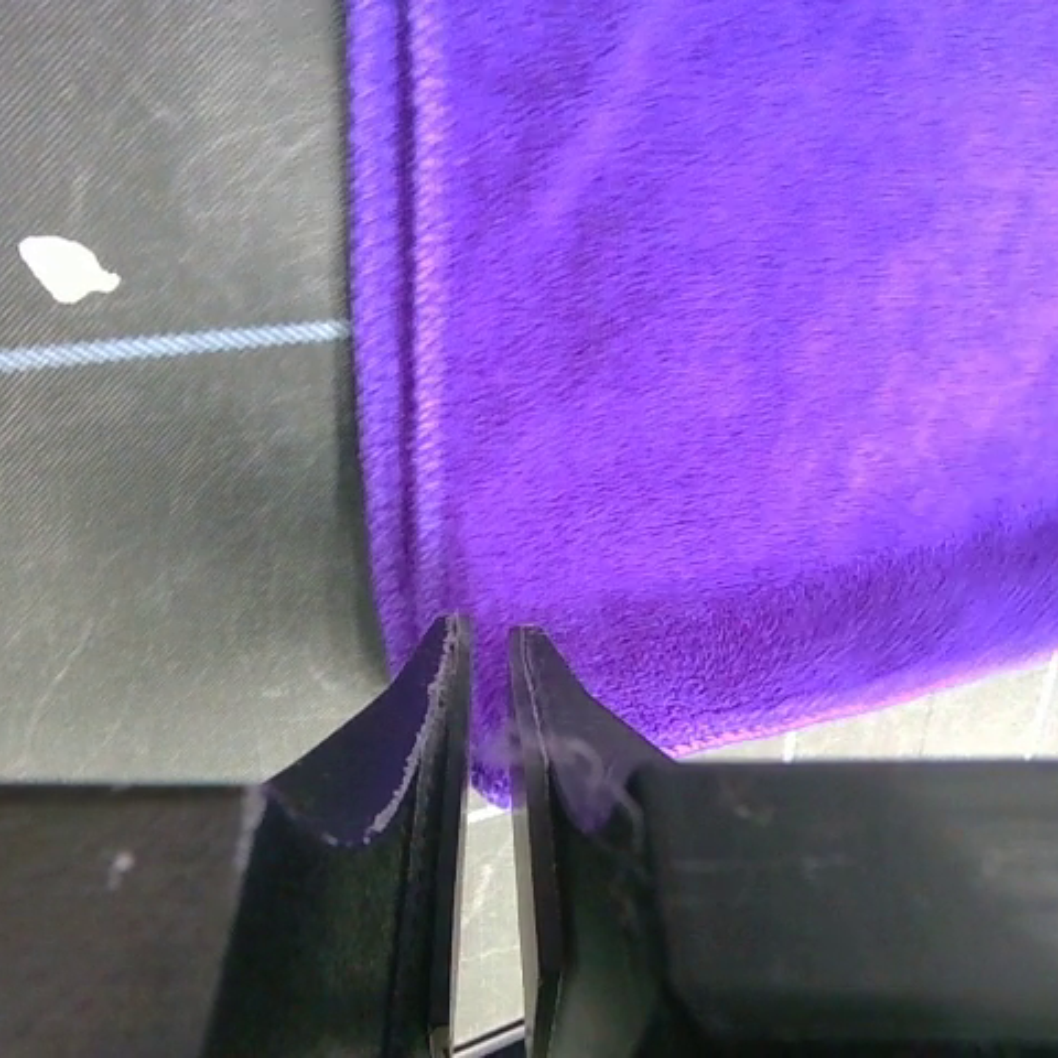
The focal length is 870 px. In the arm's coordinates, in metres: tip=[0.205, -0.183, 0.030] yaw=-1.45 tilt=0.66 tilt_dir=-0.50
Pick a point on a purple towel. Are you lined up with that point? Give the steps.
Purple towel: at (781, 320)
Where the gripper would land if it went straight down: (458, 610)
Error right in the image ≈ 0.070 m
Error up in the image ≈ 0.049 m
Image right, in the arm's axes = (cos(yaw), sin(yaw)) = (cos(-1.45), sin(-1.45)) = (0.121, -0.993)
Image up, in the arm's axes = (-sin(yaw), cos(yaw)) = (0.993, 0.121)
Move = error right × image right + error up × image up = 0.070 × (0.121, -0.993) + 0.049 × (0.993, 0.121) = (0.057, -0.064) m
Goal = tip + move = (0.205, -0.183) + (0.057, -0.064) = (0.262, -0.247) m
Length of the move = √(0.057² + (-0.064)²) = 0.086 m
Lined up (within 0.02 m)? 0.086 ≥ 0.02, so no
